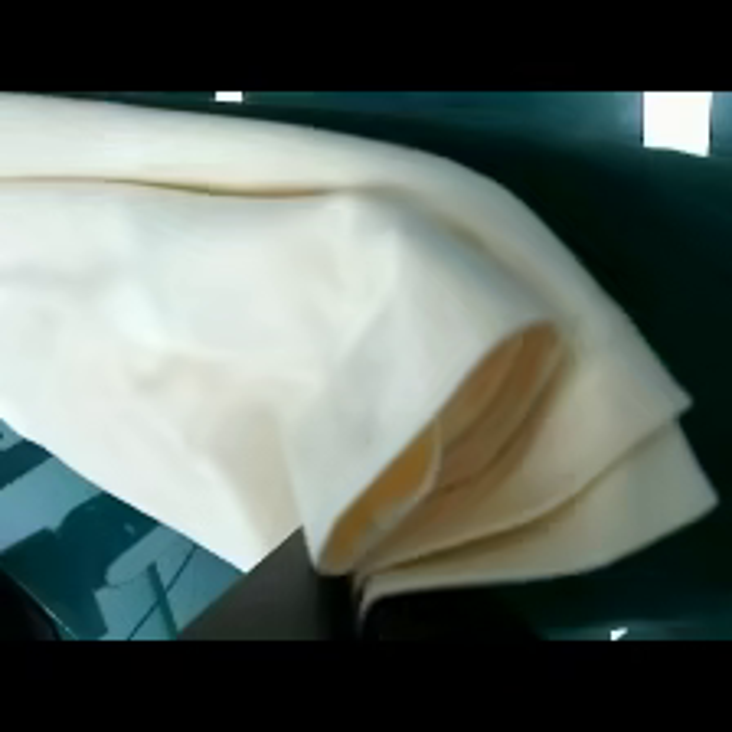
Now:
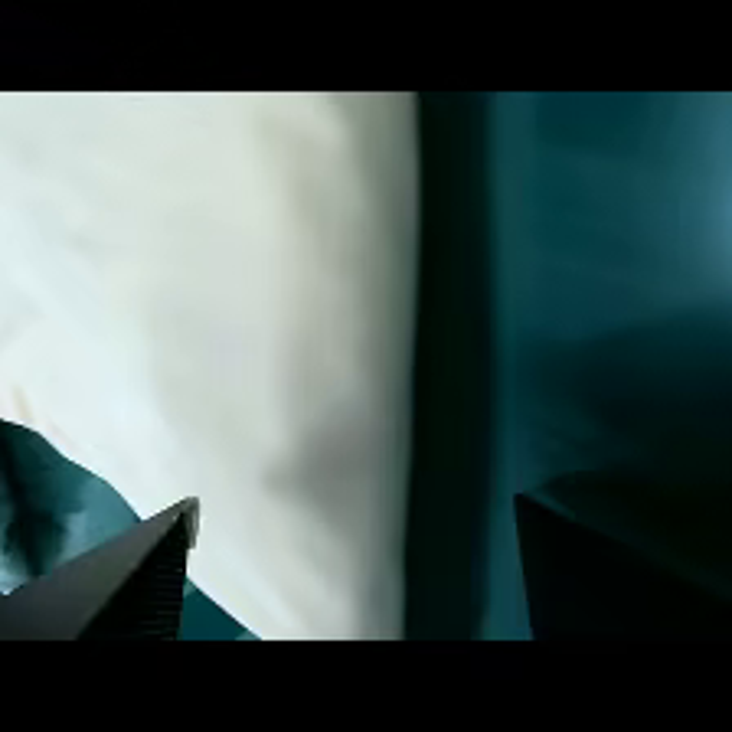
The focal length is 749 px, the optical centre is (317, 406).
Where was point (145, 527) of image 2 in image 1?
on the gripper
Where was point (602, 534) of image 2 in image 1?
on the gripper
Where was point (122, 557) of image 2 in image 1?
on the gripper
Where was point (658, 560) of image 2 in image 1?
on the gripper
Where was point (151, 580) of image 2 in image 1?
on the gripper
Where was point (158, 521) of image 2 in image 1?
on the gripper
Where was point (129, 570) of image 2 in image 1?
on the gripper
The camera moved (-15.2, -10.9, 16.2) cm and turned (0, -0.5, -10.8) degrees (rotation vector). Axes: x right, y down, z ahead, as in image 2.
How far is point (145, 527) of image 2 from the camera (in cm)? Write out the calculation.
Match in image 1: it moves with the camera, so can't triangulate
Depth ~ 14.5 cm
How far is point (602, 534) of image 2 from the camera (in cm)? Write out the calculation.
Match in image 1: it moves with the camera, so can't triangulate
Depth ~ 13.5 cm
